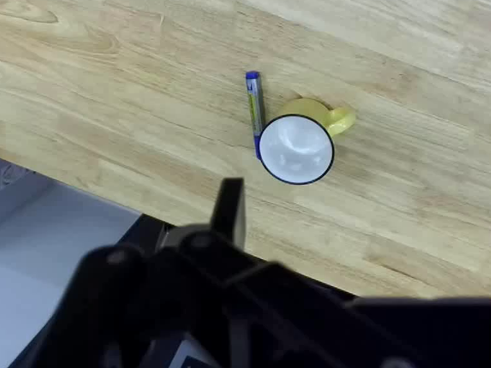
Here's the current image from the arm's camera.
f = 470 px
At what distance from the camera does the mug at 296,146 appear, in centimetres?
~59.0 cm
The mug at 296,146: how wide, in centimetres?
~8.9 cm
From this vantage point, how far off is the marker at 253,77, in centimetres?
~63.0 cm
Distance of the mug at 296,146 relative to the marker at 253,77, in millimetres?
~116 mm
